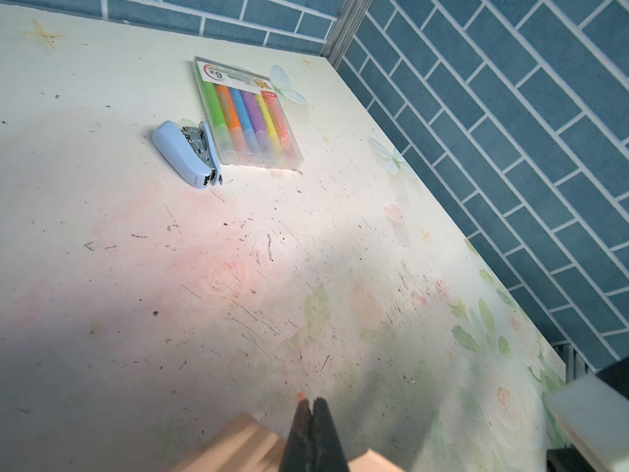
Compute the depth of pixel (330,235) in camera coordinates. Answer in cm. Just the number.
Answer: 31.6
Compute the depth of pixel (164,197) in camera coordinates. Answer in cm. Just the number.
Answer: 23.3
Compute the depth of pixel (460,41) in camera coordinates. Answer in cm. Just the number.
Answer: 49.0
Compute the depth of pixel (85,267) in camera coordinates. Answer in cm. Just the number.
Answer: 17.7
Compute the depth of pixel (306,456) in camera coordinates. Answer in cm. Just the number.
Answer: 6.4
